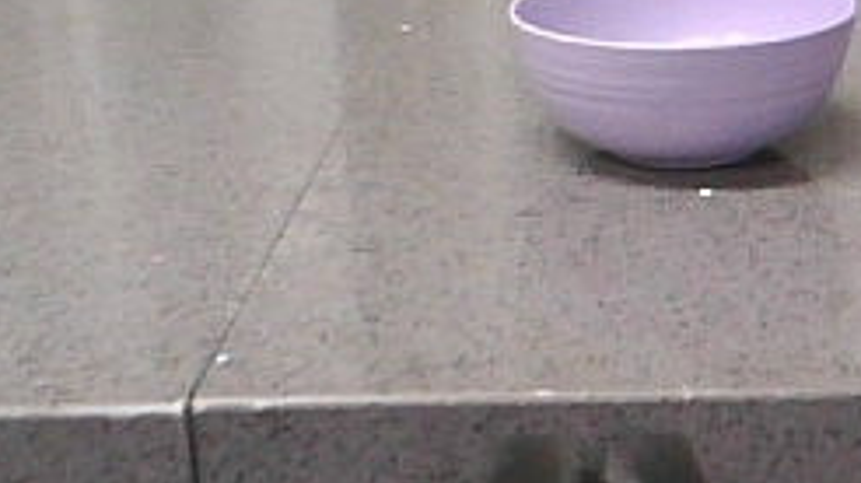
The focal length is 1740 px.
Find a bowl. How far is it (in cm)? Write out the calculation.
Location: (680, 68)
Opposite edges: (526, 68), (838, 68)
Size in pixels = 838 - 526 = 312 px
Actual size ≈ 11.4 cm
Depth = focal length * actual size / size in pixels = 1740 * 11.4 / 312 = 63.6 cm
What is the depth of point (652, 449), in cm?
11.4
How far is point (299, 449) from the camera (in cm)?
48.2
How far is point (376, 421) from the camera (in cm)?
47.9
